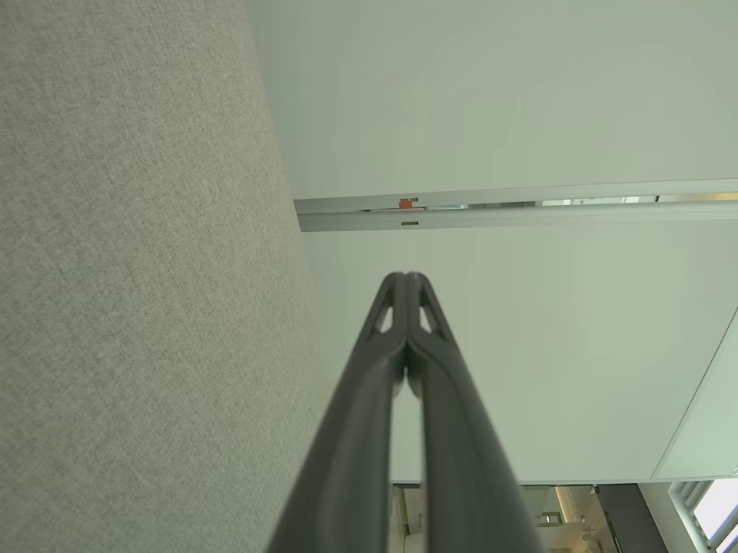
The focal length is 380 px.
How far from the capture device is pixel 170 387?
0.217 meters

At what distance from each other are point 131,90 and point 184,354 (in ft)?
0.481

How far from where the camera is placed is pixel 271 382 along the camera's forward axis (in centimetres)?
34.3

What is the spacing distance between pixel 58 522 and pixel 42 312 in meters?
0.087

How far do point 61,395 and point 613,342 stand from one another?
3.410 ft

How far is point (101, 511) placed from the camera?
17.3 centimetres

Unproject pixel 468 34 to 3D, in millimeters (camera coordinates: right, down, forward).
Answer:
(159, -388, 567)

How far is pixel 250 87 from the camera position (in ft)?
1.082

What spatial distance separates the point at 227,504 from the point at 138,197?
214 millimetres

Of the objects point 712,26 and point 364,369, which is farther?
point 712,26

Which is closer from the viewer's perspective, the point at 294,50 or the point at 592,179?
the point at 294,50

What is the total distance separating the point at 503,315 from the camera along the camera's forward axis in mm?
873

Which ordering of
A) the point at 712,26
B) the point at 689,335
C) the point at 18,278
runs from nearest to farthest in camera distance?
the point at 18,278 < the point at 712,26 < the point at 689,335

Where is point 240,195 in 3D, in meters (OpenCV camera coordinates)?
(-0.101, -0.065, 0.298)

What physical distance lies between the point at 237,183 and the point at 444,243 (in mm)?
554

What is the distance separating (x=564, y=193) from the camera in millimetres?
692

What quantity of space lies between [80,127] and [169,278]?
86 mm

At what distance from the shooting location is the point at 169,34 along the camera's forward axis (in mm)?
220

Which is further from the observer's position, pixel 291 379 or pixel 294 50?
pixel 294 50

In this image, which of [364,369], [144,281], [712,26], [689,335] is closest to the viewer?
[364,369]

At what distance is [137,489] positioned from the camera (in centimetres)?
19.3

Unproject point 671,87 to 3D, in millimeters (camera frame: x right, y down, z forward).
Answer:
(508, -319, 567)

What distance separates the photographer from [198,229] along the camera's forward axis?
24.3 cm
